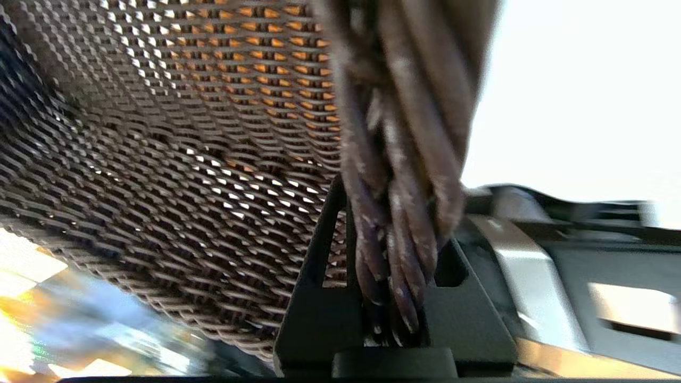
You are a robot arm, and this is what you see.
From where the picture was taken, the spot at column 603, row 197 is about 0.303 meters away.
Along the camera's viewing axis, the spot at column 611, row 146 is 0.287 meters out.
Seen from the camera, the spot at column 572, row 89 lies at a depth of 0.286 meters.
The photo places the spot at column 599, row 171 at a depth of 0.299 meters.
The z-distance from the camera to the spot at column 510, row 80 is 0.309 meters.
In camera coordinates, the spot at column 520, row 96 has a depth of 0.312 meters.
